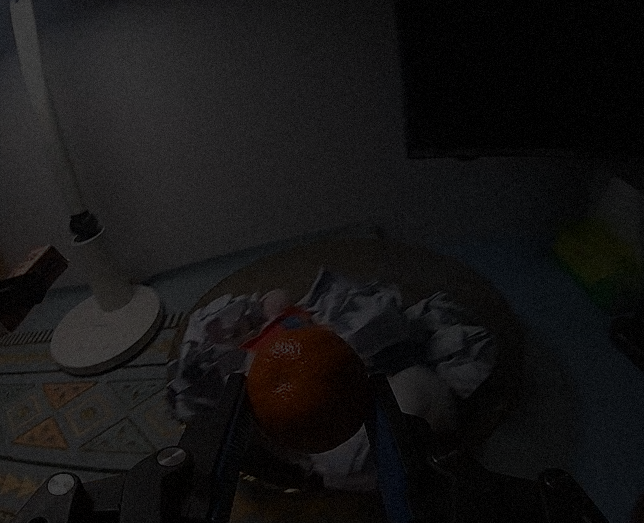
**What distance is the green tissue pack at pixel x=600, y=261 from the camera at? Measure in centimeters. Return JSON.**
{"answer_cm": 36.3}

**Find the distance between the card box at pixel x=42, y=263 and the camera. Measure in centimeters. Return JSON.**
{"answer_cm": 16.6}

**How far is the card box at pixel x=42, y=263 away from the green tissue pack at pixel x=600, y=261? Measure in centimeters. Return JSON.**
{"answer_cm": 52.4}

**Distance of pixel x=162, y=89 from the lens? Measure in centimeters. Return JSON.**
{"answer_cm": 38.1}

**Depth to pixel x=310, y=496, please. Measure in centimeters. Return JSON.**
{"answer_cm": 22.8}

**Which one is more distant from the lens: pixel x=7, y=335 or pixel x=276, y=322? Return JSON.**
{"answer": "pixel x=7, y=335"}

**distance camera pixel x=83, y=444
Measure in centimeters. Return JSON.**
{"answer_cm": 26.6}

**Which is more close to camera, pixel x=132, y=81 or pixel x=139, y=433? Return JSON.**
{"answer": "pixel x=139, y=433"}

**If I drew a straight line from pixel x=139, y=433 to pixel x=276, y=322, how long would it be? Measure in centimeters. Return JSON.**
{"answer_cm": 16.2}

